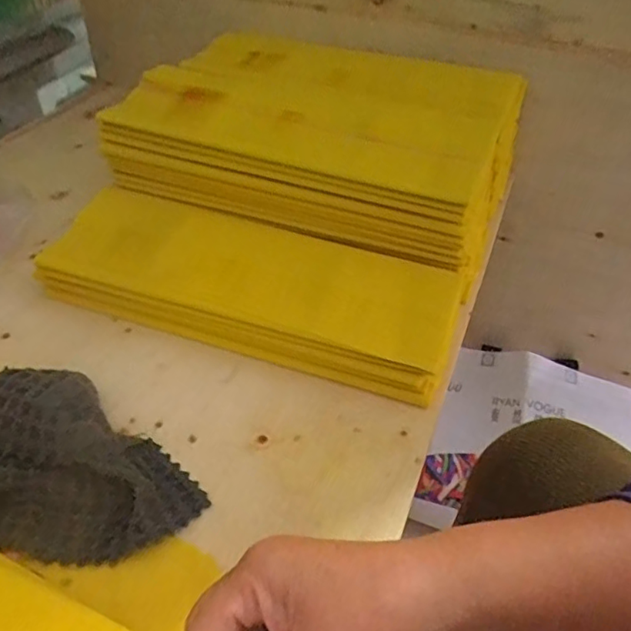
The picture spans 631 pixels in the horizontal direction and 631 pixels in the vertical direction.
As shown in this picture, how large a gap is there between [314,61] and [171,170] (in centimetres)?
23.9

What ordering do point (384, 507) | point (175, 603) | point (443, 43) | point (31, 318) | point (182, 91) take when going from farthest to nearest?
point (443, 43) → point (182, 91) → point (31, 318) → point (384, 507) → point (175, 603)

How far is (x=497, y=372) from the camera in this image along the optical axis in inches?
34.02

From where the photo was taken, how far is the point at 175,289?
489mm

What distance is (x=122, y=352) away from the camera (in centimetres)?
48.8

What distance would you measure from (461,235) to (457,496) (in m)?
0.40

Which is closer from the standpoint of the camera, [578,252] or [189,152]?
[189,152]

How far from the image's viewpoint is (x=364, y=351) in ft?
1.46

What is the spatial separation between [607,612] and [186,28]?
845mm

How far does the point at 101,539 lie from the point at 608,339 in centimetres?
76.5

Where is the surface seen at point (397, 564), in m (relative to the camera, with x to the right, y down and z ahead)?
(0.034, 0.104, 0.239)

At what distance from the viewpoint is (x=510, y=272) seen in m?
0.86

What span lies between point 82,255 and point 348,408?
274mm

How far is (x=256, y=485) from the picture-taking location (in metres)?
0.40

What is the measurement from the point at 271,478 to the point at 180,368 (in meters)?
0.13

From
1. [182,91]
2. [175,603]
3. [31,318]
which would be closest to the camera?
[175,603]

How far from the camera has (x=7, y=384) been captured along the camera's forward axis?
1.384ft

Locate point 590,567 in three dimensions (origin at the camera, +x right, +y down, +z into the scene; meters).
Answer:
(0.118, 0.108, 0.246)

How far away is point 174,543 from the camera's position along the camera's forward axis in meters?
0.37

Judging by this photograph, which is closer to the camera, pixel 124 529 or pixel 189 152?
pixel 124 529

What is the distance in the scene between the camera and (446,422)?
0.82m

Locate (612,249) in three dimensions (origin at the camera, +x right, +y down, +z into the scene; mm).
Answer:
(400, -89, 773)

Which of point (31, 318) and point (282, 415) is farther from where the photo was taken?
point (31, 318)
